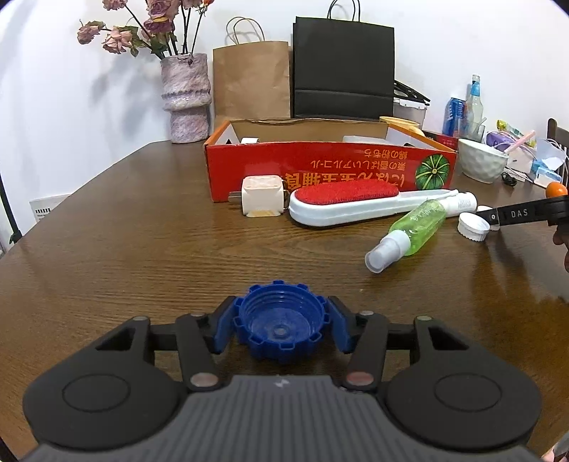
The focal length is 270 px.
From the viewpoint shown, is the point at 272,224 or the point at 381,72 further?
the point at 381,72

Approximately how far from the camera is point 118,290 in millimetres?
183

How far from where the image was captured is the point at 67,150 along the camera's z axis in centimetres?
70.6

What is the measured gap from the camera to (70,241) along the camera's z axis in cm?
24.0

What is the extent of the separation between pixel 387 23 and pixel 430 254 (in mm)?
722

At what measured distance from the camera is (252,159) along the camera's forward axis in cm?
28.2

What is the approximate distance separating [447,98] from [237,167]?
0.771 meters

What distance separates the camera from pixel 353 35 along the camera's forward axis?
0.487m

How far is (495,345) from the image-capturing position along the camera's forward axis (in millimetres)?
131

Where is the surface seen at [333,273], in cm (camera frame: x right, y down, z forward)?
(3.9, 2.8, 20.4)

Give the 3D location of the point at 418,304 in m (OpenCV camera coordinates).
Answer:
(0.098, 0.049, 0.172)

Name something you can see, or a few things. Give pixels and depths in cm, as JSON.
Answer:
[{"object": "lint brush", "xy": [341, 204], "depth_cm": 24.8}, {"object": "red box", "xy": [320, 167], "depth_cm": 29.4}, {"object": "blue cap", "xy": [281, 327], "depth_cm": 13.6}]

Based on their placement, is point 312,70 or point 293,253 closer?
point 293,253

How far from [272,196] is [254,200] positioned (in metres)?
0.019

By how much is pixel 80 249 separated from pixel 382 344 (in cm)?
29.7

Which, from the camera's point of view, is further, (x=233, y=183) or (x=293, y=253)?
(x=233, y=183)

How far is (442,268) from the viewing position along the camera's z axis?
0.205m

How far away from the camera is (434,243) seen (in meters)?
0.236
